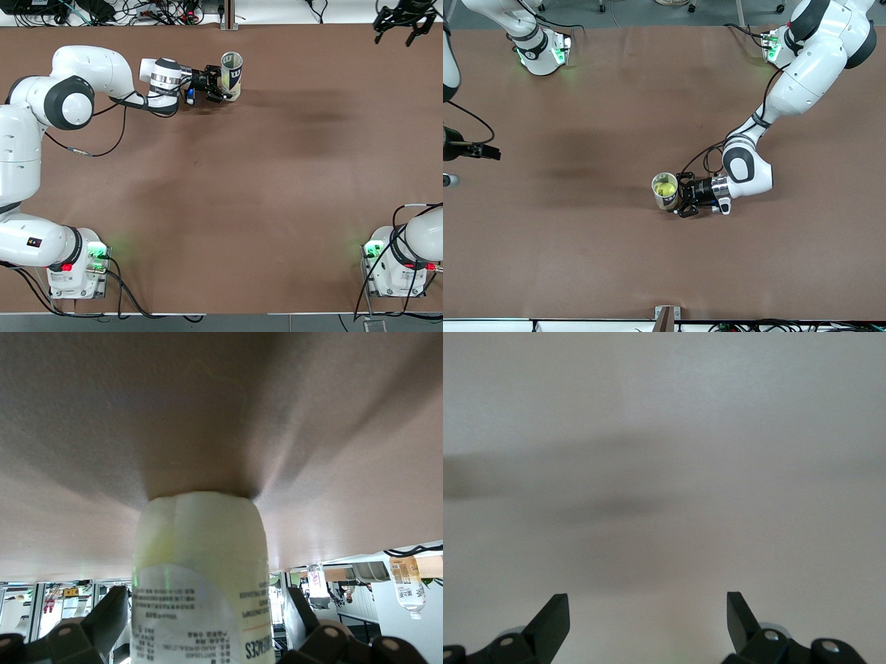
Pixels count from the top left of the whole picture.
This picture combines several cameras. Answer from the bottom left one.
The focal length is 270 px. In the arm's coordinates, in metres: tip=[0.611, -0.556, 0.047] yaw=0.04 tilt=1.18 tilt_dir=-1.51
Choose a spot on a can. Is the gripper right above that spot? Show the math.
Can: pixel (201, 553)
Where the gripper would land: (202, 515)
Gap right in the picture ~ 0.004 m
Gap up in the picture ~ 0.064 m (measured in the arm's xy plane; from this camera angle, the point appears below the landing spot)
Picture right, in the arm's axes = (cos(yaw), sin(yaw)) = (cos(0.04), sin(0.04)) = (0.999, 0.040)
Picture up, in the arm's axes = (-sin(yaw), cos(yaw)) = (-0.040, 0.999)
Move = gap right * picture right + gap up * picture up = 0.004 * (0.999, 0.040) + 0.064 * (-0.040, 0.999) = (0.001, 0.064) m
New position = tip + move = (0.611, -0.556) + (0.001, 0.064) = (0.612, -0.492) m
Length of the move = sqrt(0.001**2 + 0.064**2) = 0.064 m
Lined up (within 0.02 m)? 0.064 >= 0.02, so no
